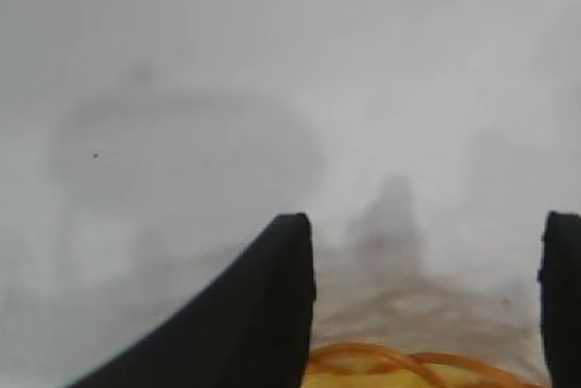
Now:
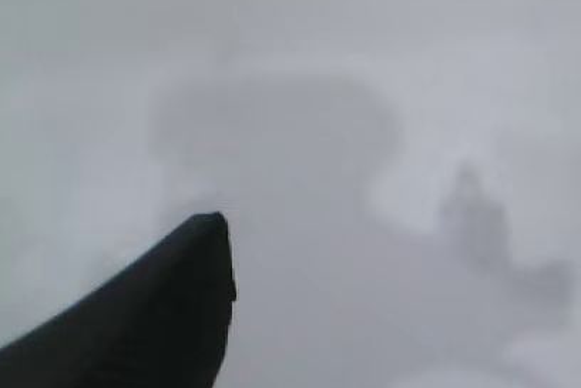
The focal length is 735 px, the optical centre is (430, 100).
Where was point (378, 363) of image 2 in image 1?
out of view
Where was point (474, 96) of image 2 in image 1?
out of view
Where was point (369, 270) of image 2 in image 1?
out of view
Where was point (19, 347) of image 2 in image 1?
on the gripper
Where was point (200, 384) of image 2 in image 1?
on the gripper
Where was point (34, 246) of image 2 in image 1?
out of view
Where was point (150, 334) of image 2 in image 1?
on the gripper
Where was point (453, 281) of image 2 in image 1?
out of view
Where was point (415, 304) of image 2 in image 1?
out of view
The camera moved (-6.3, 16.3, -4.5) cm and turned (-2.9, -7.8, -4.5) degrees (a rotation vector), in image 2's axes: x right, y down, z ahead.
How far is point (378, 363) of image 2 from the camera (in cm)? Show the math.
Match in image 1: out of view, so can't triangulate
Depth ≈ 26.6 cm
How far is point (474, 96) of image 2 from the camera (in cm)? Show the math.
Match in image 1: out of view, so can't triangulate
Depth ≈ 27.6 cm
